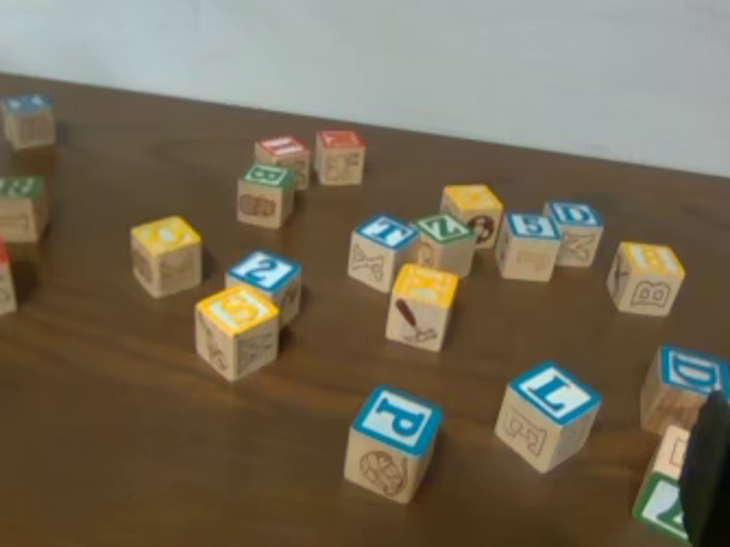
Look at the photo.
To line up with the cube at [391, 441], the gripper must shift right.
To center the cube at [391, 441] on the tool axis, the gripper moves 25 mm right and 113 mm down.
